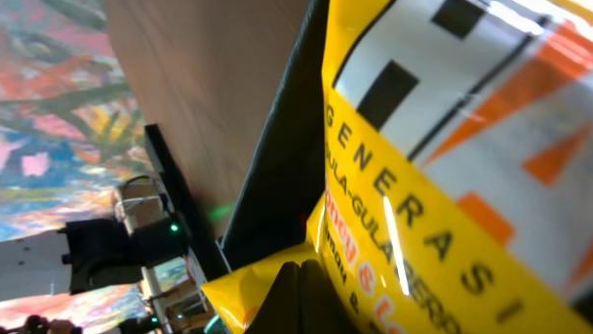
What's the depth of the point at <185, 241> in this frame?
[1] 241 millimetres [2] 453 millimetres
2
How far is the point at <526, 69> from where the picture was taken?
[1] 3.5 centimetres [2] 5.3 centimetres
2
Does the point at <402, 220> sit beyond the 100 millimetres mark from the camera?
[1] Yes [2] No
2
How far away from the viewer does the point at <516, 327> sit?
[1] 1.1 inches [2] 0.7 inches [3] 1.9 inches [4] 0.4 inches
3
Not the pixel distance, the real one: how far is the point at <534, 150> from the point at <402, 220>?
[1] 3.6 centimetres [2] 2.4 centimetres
2
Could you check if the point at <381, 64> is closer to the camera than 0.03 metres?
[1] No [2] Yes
1
